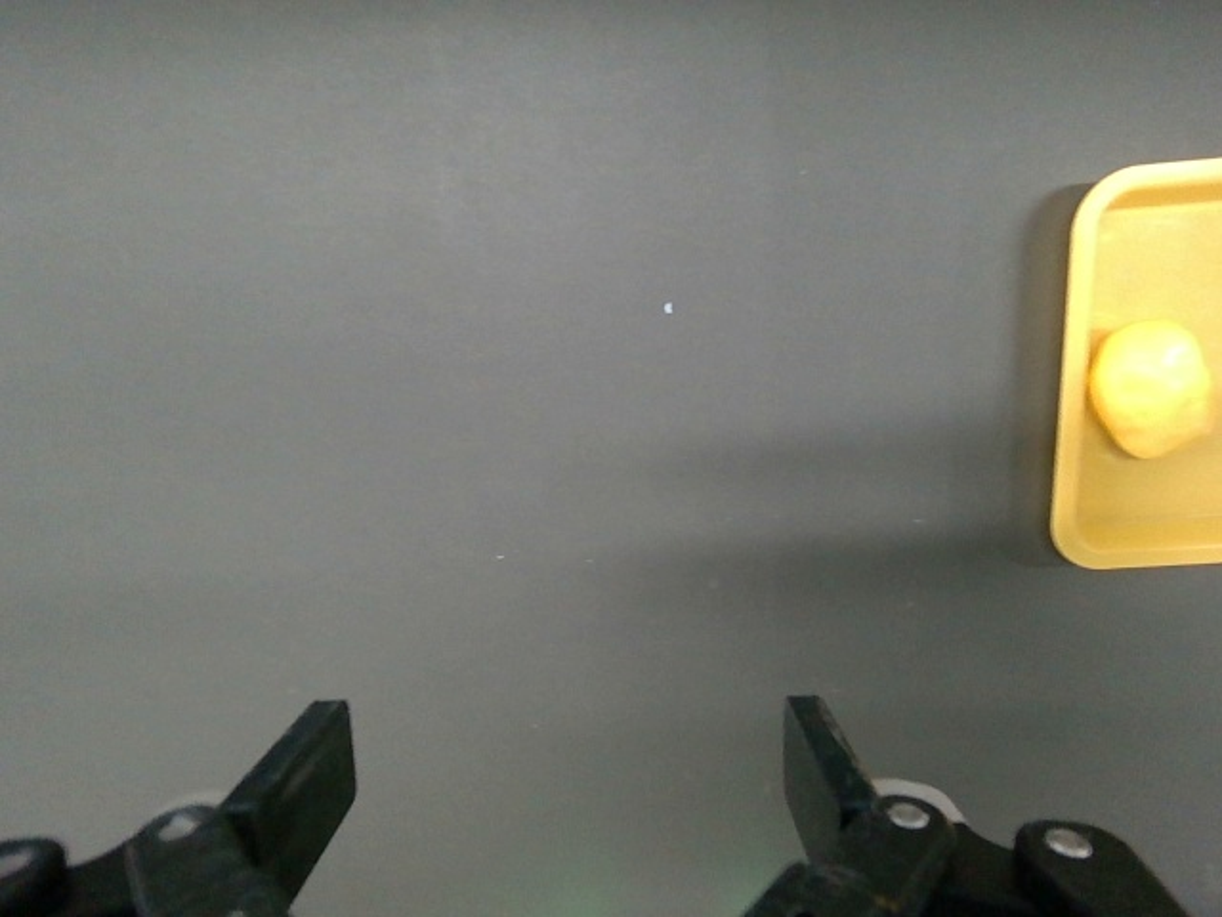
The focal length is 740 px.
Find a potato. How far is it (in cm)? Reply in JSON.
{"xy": [1148, 386], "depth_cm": 45.6}
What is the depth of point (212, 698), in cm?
59.5
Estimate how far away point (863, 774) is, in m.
0.119
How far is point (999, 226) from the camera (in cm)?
48.4
